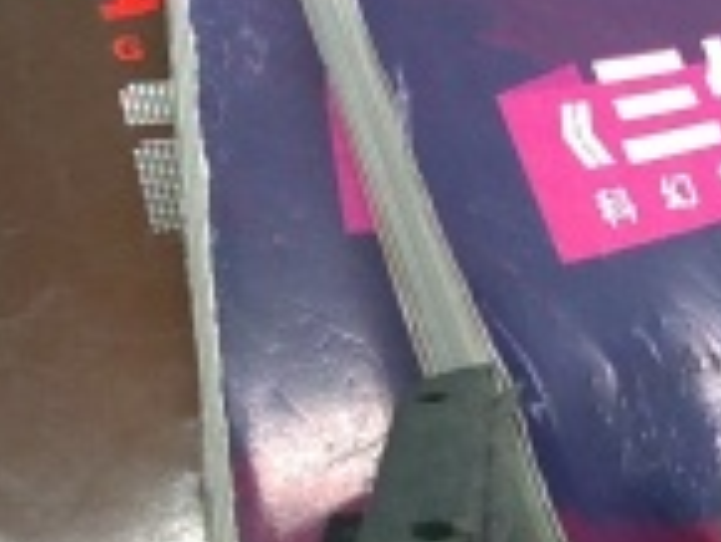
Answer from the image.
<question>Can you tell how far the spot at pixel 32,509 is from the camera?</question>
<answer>11.3 cm, roughly.</answer>
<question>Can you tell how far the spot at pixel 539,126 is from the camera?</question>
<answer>12.0 cm, roughly.</answer>
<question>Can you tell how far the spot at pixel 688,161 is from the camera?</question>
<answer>12.6 cm, roughly.</answer>
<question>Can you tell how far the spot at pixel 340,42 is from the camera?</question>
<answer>11.7 cm, roughly.</answer>
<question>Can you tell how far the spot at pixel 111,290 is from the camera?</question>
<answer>12.8 cm, roughly.</answer>
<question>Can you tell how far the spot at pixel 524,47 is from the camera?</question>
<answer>12.8 cm, roughly.</answer>
